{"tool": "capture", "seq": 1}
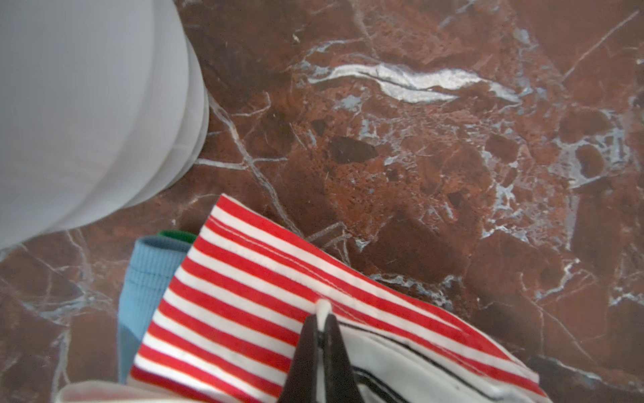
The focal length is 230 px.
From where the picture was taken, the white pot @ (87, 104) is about 5.0cm away.
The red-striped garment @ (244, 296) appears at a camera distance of 9.5cm.
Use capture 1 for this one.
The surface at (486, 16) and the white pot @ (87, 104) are 18.8cm apart.
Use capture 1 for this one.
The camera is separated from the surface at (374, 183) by 13.2cm.
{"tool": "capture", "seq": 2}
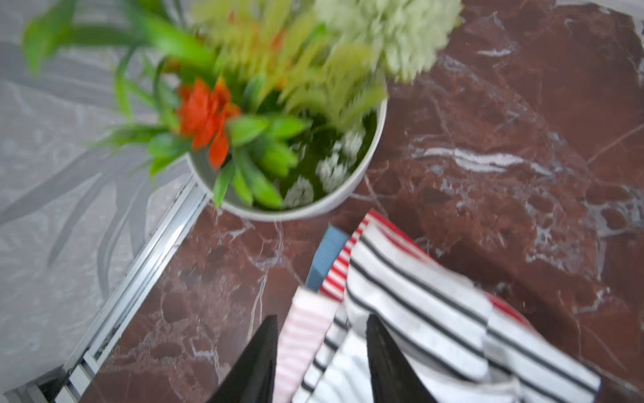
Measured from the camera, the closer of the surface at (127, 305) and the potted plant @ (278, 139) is the potted plant @ (278, 139).
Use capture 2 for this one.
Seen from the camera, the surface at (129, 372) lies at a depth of 25.3cm.
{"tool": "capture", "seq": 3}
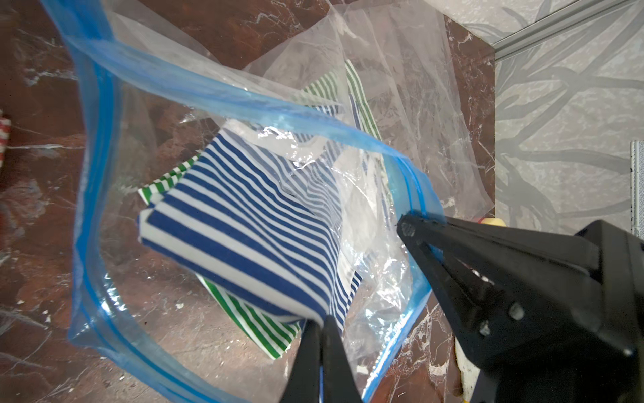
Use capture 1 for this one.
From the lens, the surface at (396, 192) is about 13.3cm away.
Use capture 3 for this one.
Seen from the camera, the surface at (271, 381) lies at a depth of 25.7cm.
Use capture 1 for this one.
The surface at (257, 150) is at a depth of 13.0cm.
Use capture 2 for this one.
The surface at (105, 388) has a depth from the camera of 25.5cm.
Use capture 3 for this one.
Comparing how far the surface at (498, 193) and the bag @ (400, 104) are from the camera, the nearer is the bag @ (400, 104).
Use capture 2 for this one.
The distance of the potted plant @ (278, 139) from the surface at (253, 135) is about 1.7cm.
